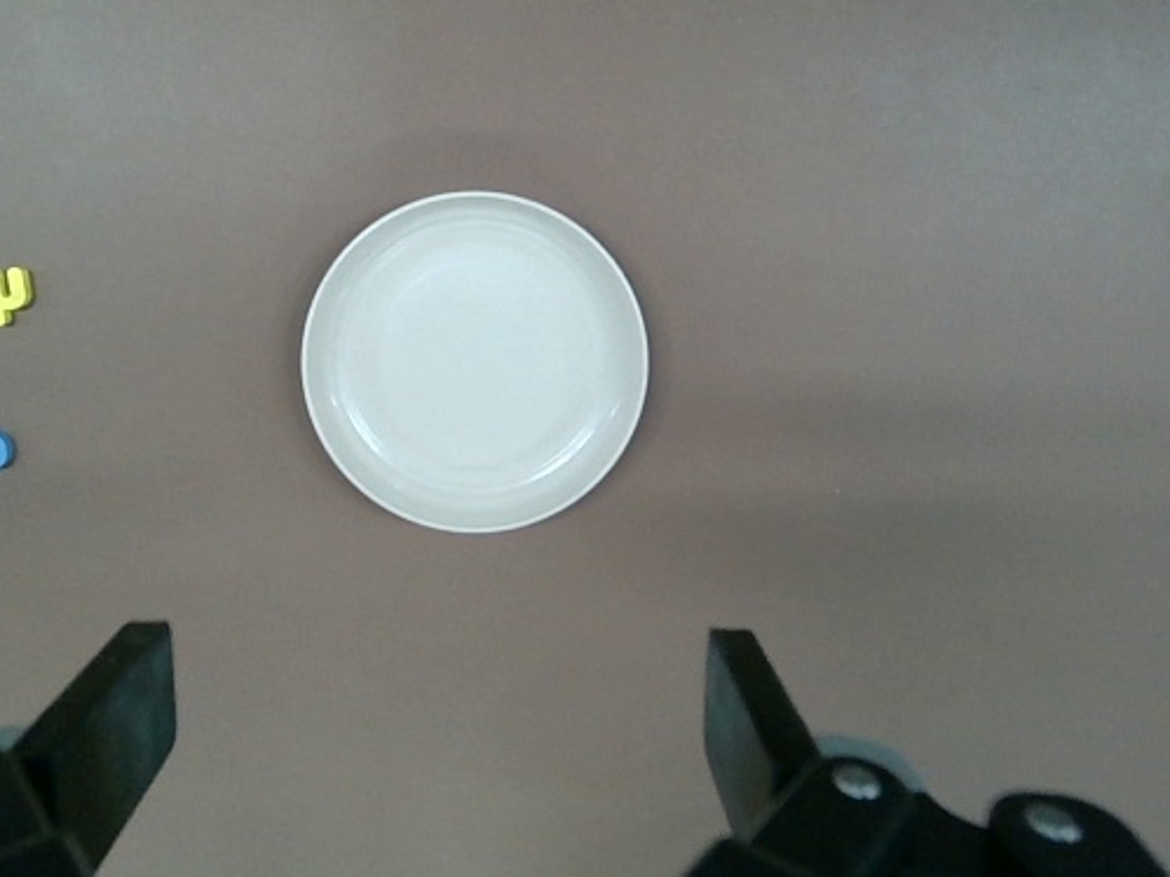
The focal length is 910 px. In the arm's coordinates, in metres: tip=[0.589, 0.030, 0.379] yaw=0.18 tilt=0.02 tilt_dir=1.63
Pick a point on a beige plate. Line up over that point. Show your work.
Beige plate: pixel (474, 362)
Going straight down, the gripper lands at: (482, 355)
Gap right in the picture ≈ -0.005 m
Gap up in the picture ≈ -0.004 m
Picture right, in the arm's axes = (cos(yaw), sin(yaw)) = (cos(0.18), sin(0.18)) = (0.984, 0.179)
Picture up, in the arm's axes = (-sin(yaw), cos(yaw)) = (-0.179, 0.984)
Move = gap right × picture right + gap up × picture up = -0.005 × (0.984, 0.179) + (-0.004) × (-0.179, 0.984) = (-0.004, -0.005) m
Goal = tip + move = (0.589, 0.030) + (-0.004, -0.005) = (0.585, 0.025) m
Distance to move = √((-0.004)² + (-0.005)²) = 0.006 m
Lined up already (within 0.02 m)? 0.006 < 0.02, so yes
